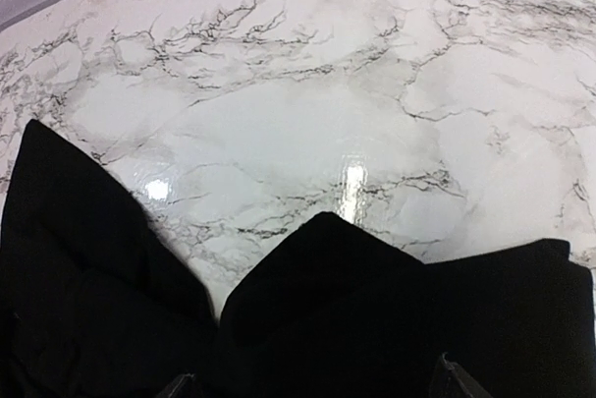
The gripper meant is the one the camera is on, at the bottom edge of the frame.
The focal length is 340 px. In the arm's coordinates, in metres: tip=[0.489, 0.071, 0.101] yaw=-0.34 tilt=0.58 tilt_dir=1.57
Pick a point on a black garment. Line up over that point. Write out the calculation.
Black garment: pixel (315, 369)
Going straight down, the gripper lands at: (336, 342)
Offset right in the image ≈ -0.010 m
Offset up in the image ≈ -0.012 m
Image right, in the arm's axes = (cos(yaw), sin(yaw)) = (cos(-0.34), sin(-0.34)) = (0.943, -0.333)
Image up, in the arm's axes = (-sin(yaw), cos(yaw)) = (0.333, 0.943)
Move = offset right * image right + offset up * image up = -0.010 * (0.943, -0.333) + (-0.012) * (0.333, 0.943) = (-0.013, -0.008) m
New position = tip + move = (0.489, 0.071) + (-0.013, -0.008) = (0.476, 0.063) m
Distance to move = sqrt((-0.013)^2 + (-0.008)^2) = 0.015 m
Lined up already (within 0.02 m)? 0.015 < 0.02, so yes
